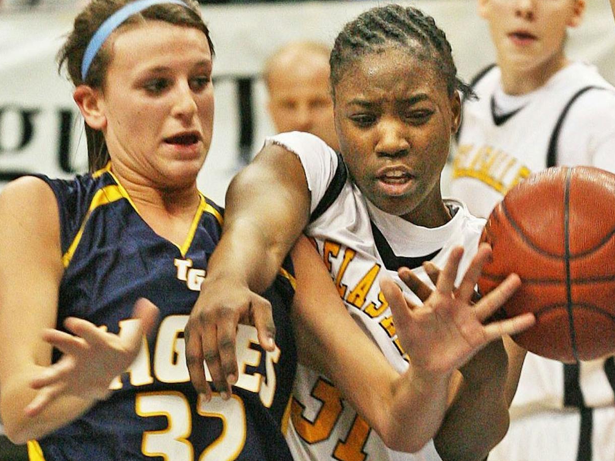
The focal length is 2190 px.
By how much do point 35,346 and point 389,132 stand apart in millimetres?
981

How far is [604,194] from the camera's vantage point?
4653 mm

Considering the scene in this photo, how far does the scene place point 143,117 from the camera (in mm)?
4853

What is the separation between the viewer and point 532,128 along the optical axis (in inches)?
347

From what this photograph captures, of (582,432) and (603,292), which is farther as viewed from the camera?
(582,432)

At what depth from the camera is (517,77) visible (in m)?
9.04

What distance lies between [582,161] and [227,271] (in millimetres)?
4087

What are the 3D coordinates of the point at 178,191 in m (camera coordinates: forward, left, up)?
(5.06, 0.30, 0.09)

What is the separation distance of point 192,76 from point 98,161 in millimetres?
457

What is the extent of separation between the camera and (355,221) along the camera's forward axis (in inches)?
205

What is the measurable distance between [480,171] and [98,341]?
489 cm

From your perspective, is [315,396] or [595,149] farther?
[595,149]

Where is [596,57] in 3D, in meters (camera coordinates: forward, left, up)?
(9.38, -1.24, 0.74)

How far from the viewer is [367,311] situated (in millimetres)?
5097

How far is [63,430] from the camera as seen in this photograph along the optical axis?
180 inches

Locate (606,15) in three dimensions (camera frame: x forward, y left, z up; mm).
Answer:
(9274, -1266, 909)

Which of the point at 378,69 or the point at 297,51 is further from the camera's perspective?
the point at 297,51

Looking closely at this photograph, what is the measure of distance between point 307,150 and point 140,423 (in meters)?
0.97

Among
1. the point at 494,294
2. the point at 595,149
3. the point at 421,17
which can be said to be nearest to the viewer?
the point at 494,294

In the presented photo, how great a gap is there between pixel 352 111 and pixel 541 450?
12.6ft

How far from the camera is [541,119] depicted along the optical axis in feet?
28.8

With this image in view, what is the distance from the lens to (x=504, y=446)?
862 centimetres

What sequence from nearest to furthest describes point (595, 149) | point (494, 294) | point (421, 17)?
point (494, 294) < point (421, 17) < point (595, 149)
